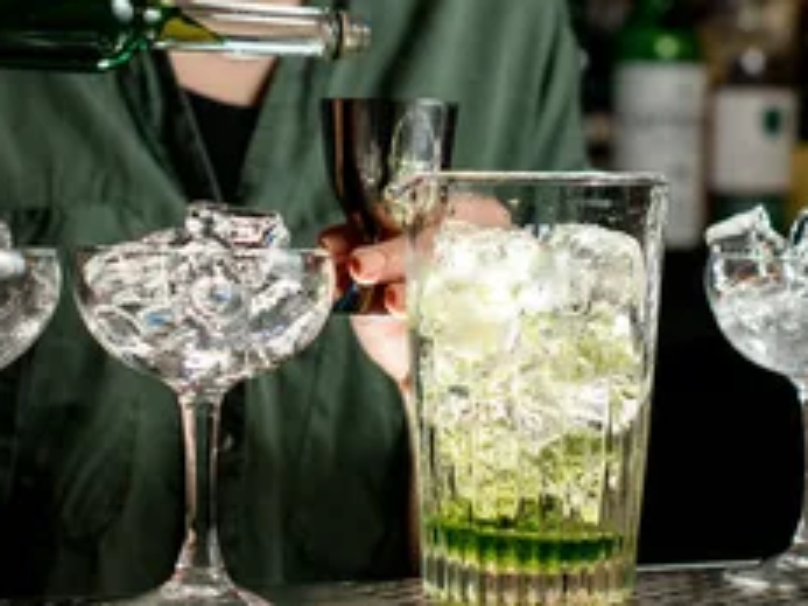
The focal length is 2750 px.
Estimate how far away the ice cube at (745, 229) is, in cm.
125.0
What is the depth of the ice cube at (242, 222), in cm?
110.7
